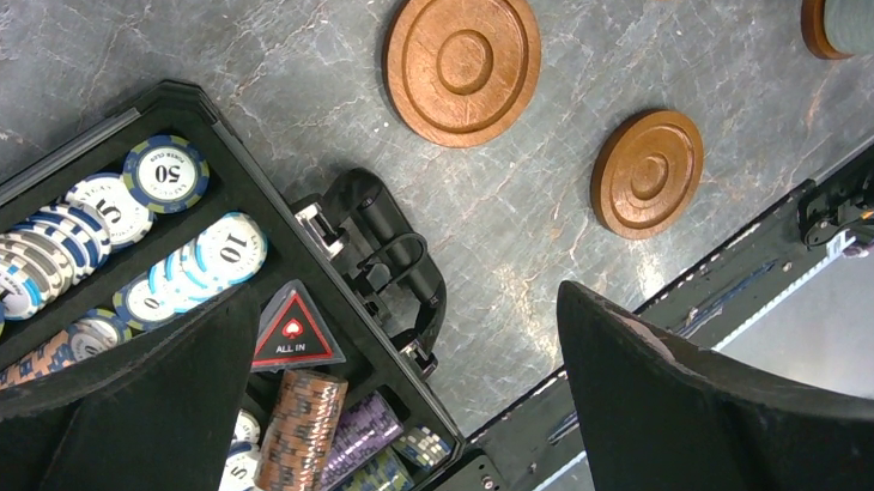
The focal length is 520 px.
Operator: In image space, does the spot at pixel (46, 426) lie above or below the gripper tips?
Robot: below
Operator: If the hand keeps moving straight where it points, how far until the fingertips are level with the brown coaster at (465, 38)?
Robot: 22.0 cm
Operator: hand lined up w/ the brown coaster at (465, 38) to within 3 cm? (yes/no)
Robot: no
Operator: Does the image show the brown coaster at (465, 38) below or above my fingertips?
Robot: above
